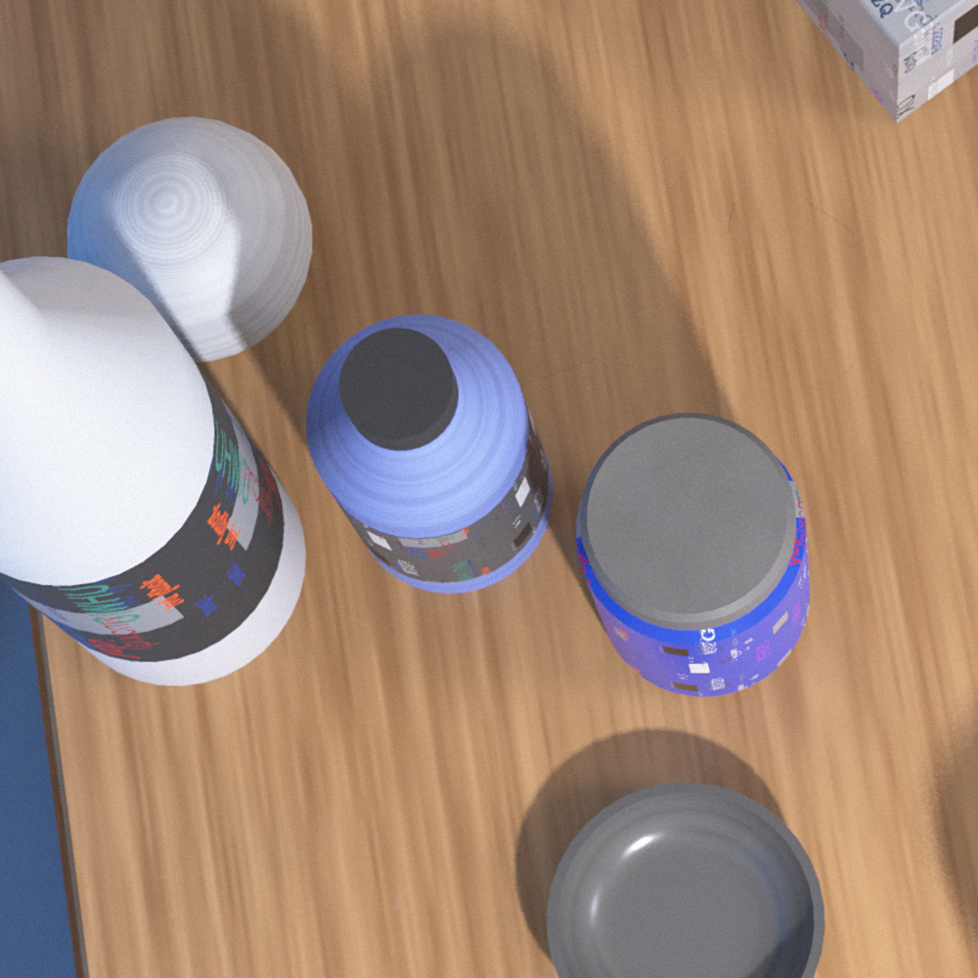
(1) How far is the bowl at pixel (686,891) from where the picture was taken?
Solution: Roughly 98.2 cm
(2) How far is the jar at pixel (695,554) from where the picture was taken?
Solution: Roughly 89.6 cm
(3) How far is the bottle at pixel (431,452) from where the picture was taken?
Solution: Roughly 90.8 cm
